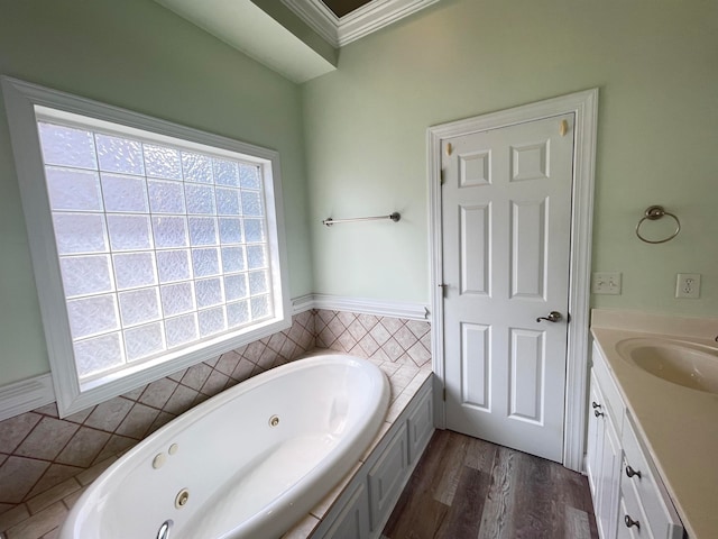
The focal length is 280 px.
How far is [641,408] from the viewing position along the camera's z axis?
2.64 feet

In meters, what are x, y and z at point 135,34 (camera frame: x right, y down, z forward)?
(-1.10, -1.16, 1.40)

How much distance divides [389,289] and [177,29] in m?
1.99

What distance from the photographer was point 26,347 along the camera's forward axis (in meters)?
1.15

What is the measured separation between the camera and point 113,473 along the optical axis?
116cm

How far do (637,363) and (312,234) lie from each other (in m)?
2.12

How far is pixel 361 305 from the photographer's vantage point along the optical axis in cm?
225

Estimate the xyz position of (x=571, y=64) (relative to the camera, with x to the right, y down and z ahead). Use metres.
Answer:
(1.08, -1.04, 1.44)

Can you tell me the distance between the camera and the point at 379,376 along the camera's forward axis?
1793mm

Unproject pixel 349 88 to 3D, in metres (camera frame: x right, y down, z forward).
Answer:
(-0.07, -1.33, 2.09)

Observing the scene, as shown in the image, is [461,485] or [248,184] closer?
[461,485]

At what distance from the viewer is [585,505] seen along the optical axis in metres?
1.45

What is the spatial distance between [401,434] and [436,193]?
144cm

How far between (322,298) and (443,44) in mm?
1950

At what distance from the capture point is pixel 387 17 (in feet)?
6.02

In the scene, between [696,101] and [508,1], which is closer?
[696,101]

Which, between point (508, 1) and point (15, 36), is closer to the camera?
point (15, 36)

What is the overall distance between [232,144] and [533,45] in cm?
181

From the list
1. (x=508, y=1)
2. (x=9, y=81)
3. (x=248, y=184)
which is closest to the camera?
(x=9, y=81)

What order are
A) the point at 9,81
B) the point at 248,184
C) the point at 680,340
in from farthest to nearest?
the point at 248,184
the point at 680,340
the point at 9,81

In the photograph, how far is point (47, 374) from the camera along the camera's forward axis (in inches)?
46.6

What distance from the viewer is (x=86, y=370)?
54.5 inches

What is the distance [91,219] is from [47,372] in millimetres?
697
